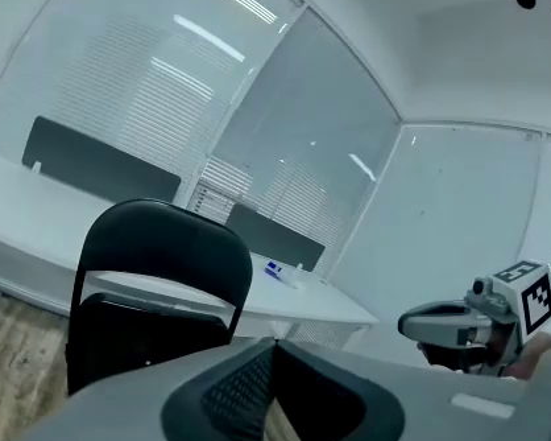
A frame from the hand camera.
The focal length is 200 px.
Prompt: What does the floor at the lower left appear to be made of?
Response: Wood or wood-look planks

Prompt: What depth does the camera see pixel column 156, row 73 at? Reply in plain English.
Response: The camera sees pixel column 156, row 73 at a depth of 0.76 m.

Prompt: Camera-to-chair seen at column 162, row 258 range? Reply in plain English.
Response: From the lens, the chair seen at column 162, row 258 is about 0.44 m away.

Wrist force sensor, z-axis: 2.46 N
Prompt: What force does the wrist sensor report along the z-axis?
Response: 2.46 N

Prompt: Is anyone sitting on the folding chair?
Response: No, the chair is empty.

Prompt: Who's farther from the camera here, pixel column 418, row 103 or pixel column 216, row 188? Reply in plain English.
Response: Measured from the camera, the farther of pixel column 418, row 103 and pixel column 216, row 188 is pixel column 418, row 103.

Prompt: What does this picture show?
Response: A tilted view of an office-like room with a black folding chair by a white desk, glass panels behind it, and gripper parts in the foreground.

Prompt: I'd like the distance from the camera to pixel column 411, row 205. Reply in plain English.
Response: The camera depth at pixel column 411, row 205 is 1.28 m.

